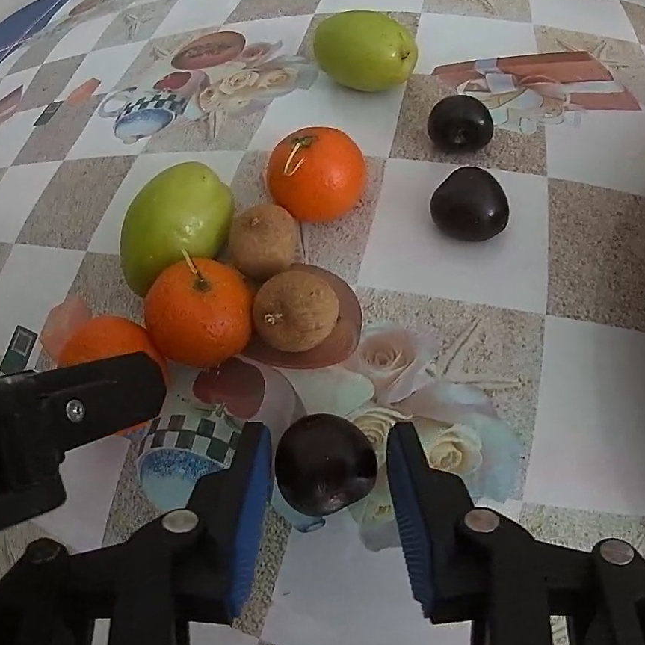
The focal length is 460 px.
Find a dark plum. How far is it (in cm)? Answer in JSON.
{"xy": [324, 464], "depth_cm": 11.5}
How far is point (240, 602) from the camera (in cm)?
6.8
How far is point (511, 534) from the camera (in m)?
0.072
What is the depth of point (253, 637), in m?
0.116
